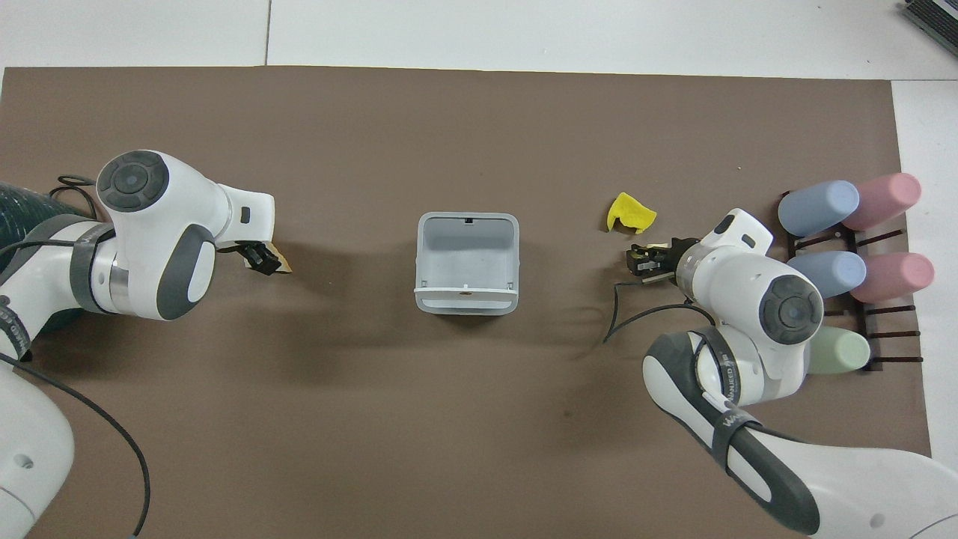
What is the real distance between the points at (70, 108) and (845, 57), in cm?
140.9
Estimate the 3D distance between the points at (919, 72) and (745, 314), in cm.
76.5
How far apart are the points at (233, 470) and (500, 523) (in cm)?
43.6
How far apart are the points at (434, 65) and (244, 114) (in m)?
0.35
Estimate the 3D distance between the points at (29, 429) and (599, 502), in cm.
73.6
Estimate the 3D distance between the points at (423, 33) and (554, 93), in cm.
26.7
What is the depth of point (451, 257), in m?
0.88
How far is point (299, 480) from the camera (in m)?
0.82
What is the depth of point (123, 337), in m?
0.85
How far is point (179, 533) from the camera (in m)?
0.81
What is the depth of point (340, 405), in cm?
84.9
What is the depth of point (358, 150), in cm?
90.6
